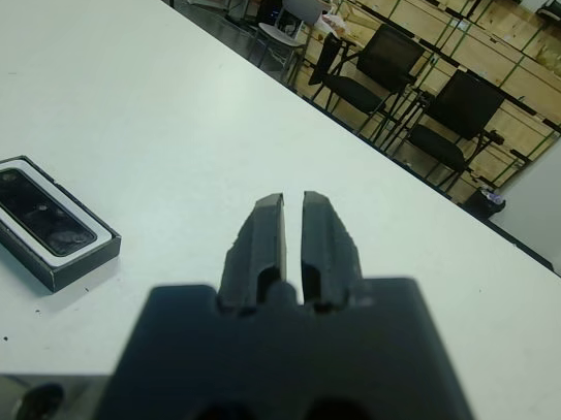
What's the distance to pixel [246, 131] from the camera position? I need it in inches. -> 18.1 inches
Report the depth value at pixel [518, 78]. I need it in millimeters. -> 2008 millimeters
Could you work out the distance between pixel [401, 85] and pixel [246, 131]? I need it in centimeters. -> 211.2 centimeters
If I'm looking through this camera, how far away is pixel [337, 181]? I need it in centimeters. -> 46.3 centimeters
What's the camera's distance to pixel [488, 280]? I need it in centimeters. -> 43.5 centimeters
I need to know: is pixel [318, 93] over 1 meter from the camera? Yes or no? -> Yes
